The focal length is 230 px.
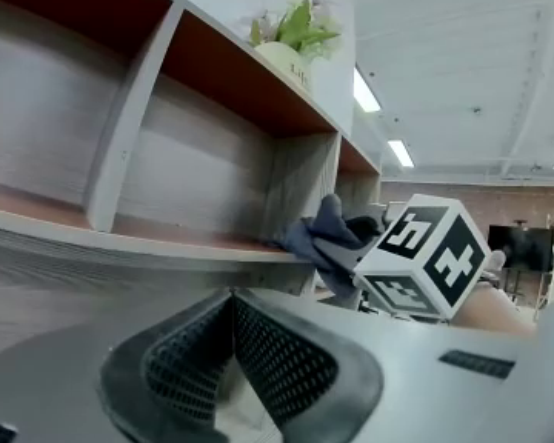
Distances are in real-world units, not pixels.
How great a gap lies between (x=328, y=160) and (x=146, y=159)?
28.2cm

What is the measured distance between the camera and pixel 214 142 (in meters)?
0.342

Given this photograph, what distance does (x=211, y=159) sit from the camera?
0.344 meters

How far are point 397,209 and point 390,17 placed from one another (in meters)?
2.149

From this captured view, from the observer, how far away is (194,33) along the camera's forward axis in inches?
6.72

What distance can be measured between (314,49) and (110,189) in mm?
356

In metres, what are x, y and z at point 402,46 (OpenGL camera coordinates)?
(1.228, 1.515, -1.680)

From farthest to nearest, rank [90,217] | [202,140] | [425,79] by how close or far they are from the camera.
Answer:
[425,79]
[202,140]
[90,217]

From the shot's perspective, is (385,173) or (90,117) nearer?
(90,117)

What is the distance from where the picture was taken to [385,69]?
6.707ft

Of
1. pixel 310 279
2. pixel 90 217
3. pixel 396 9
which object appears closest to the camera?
pixel 90 217

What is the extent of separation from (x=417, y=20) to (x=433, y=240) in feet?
7.367

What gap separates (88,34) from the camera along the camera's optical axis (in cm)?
16.0

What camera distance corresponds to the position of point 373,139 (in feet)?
12.079

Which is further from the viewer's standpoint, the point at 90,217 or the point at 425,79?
the point at 425,79

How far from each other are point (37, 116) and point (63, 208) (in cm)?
11.9

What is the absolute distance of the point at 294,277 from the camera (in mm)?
393

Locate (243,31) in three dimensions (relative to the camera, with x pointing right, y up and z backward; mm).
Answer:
(-50, 352, -339)

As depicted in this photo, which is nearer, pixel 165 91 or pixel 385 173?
pixel 165 91

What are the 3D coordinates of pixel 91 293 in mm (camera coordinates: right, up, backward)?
(-224, -101, -235)

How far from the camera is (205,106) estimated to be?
31.6cm

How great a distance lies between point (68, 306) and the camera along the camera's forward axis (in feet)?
0.705

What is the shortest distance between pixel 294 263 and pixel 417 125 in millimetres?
3543
